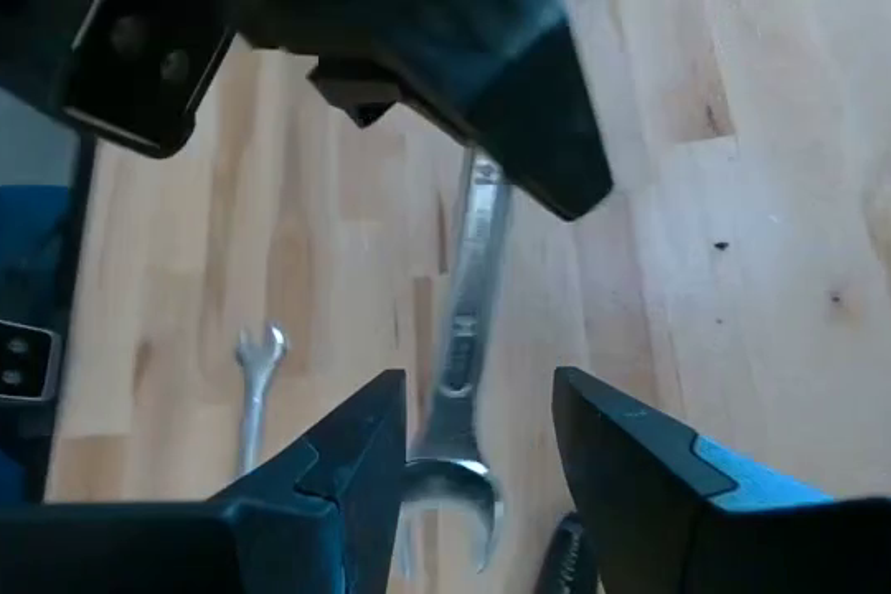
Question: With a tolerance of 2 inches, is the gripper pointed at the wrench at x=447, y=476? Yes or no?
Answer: yes

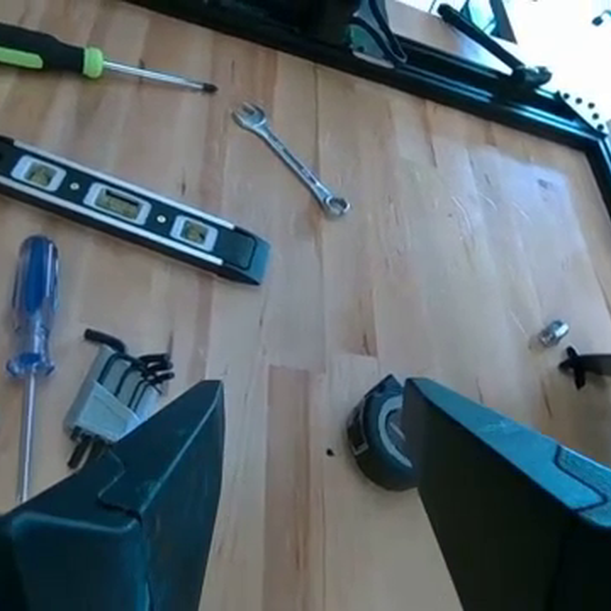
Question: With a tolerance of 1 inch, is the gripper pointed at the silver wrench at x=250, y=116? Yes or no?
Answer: no

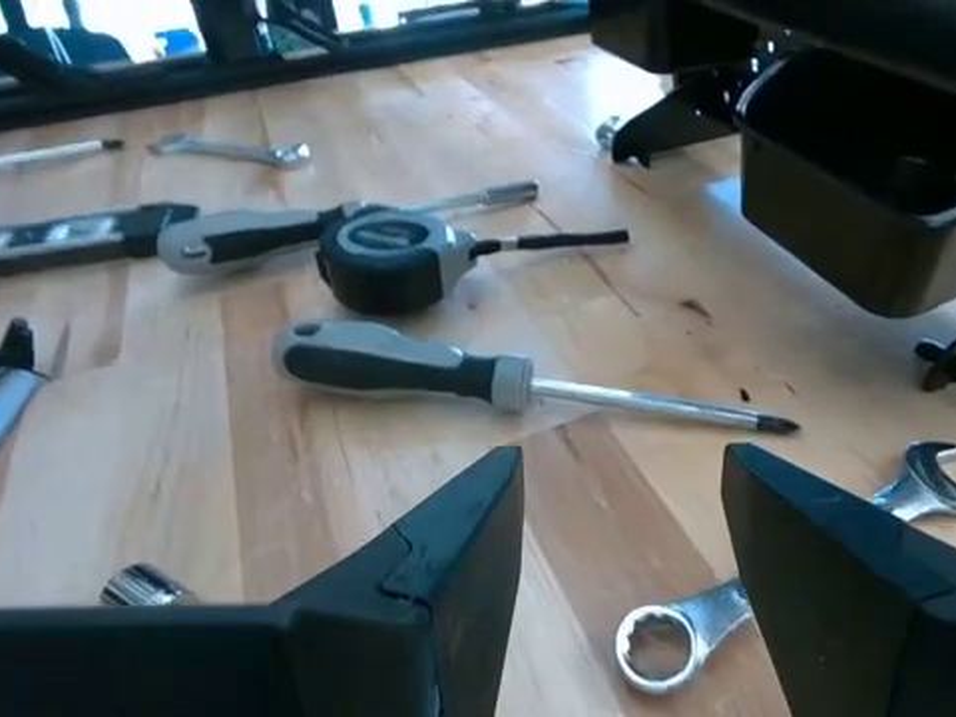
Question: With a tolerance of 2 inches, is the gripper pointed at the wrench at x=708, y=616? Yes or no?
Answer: no

